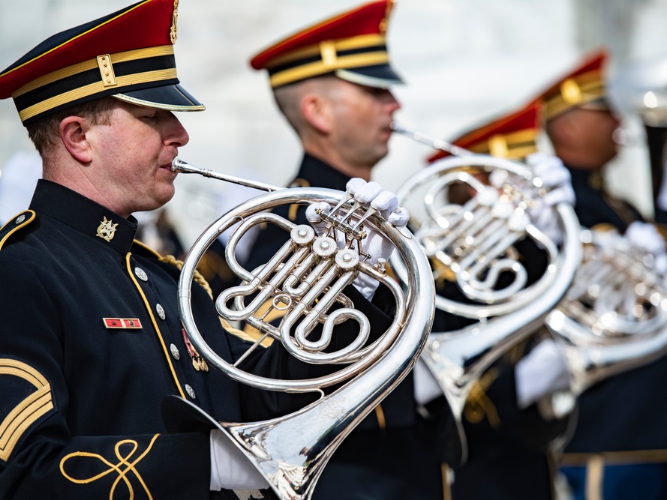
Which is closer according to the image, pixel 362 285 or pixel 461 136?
pixel 362 285

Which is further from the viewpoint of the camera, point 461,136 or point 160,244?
point 160,244

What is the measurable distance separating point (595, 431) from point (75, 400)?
244 inches

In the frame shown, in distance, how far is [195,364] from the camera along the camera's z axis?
449 cm

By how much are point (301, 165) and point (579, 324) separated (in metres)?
2.22

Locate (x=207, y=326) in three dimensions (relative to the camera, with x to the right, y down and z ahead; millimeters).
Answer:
(-288, 175, 4640)

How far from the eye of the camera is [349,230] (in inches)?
174

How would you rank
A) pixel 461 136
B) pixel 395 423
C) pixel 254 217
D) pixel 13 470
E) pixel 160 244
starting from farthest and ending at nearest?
pixel 160 244 → pixel 461 136 → pixel 395 423 → pixel 254 217 → pixel 13 470

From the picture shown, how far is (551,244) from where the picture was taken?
24.2ft

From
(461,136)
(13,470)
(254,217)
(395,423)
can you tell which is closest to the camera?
(13,470)

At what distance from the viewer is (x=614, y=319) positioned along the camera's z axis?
29.5ft

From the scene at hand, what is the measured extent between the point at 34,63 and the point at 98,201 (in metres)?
0.35

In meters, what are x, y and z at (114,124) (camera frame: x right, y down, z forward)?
(-0.47, -0.27, 4.39)

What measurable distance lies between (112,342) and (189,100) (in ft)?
2.16

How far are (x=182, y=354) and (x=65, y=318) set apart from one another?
506 mm

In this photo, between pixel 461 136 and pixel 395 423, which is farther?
pixel 461 136

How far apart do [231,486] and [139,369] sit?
0.36m

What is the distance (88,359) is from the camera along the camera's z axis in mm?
4010

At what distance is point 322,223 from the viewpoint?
15.0 feet

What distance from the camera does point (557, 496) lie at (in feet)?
28.4

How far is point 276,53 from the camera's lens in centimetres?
745

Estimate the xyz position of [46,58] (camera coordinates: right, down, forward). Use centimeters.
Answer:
(-60, -40, 428)

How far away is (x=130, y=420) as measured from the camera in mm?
4093
